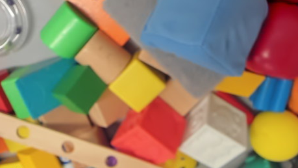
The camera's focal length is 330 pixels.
Straight-line distance, the yellow ball located at (277,136) to the yellow cube located at (138,82): 0.167 meters.
The physical width of the red cube located at (149,131) comes out to 0.070 meters.
The width across the yellow cube located at (138,82) works out to 0.044 meters.
